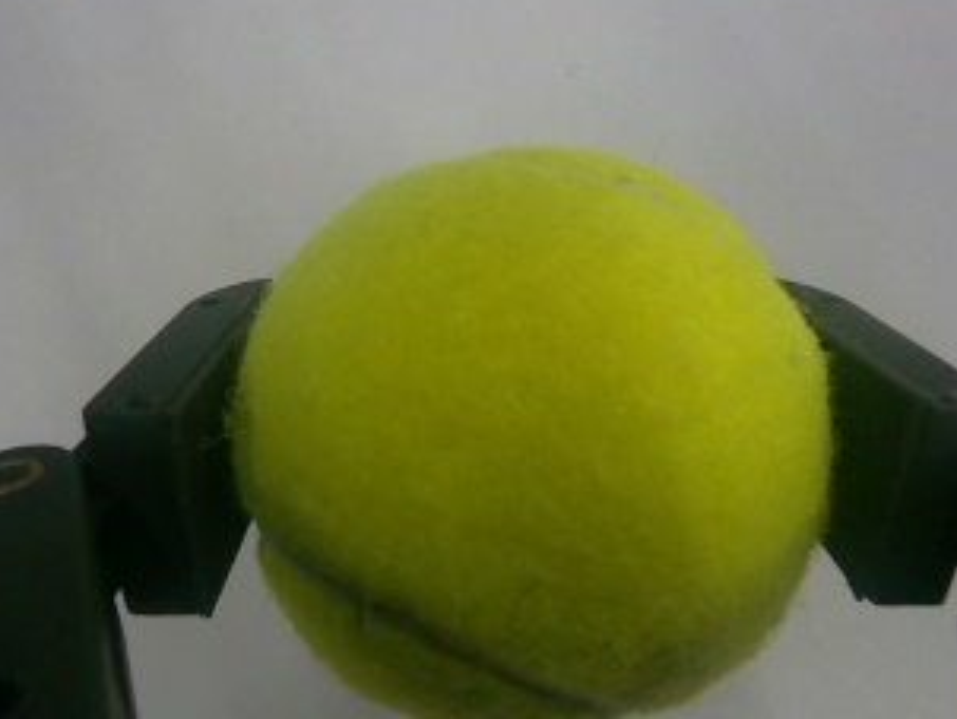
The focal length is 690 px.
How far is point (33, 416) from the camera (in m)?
0.183
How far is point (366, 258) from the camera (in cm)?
7.3
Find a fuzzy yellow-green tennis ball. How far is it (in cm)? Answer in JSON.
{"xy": [533, 416], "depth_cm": 6.4}
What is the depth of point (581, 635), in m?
0.064
